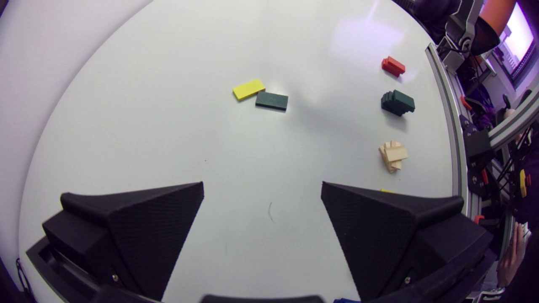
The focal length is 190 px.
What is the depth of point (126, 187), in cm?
20.1
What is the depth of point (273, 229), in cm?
18.9
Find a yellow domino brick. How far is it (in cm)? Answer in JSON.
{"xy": [244, 91], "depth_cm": 25.8}
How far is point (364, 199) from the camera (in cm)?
6.4
